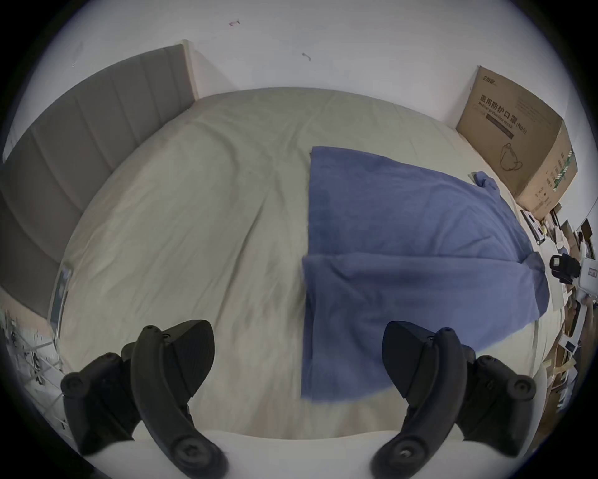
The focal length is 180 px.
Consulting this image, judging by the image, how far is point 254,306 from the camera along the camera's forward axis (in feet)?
0.517

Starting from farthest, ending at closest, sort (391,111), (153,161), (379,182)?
1. (391,111)
2. (153,161)
3. (379,182)

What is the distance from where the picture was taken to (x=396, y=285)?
0.556 feet

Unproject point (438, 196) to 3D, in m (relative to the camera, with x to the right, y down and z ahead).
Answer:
(0.253, -0.080, 0.252)

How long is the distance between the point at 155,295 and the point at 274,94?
755 mm

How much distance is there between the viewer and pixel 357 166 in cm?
27.3

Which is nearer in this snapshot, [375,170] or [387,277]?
[387,277]

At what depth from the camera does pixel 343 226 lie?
207 mm

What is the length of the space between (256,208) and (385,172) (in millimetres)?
226

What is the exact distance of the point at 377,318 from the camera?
0.151 meters

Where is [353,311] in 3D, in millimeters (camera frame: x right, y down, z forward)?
(52, 69, 157)

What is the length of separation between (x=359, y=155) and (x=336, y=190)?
0.111 metres

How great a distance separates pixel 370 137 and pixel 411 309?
370mm

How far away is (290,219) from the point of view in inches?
8.30

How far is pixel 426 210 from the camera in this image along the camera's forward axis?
0.231 meters

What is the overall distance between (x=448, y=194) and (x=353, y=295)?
0.298 meters

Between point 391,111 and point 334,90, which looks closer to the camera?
point 391,111

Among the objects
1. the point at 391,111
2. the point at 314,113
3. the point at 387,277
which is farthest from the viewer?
the point at 391,111

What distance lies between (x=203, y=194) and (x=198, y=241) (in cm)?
8.3

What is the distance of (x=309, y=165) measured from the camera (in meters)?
0.268

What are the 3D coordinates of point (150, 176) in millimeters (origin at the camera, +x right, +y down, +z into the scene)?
(-309, -131, 266)

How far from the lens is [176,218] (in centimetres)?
20.9
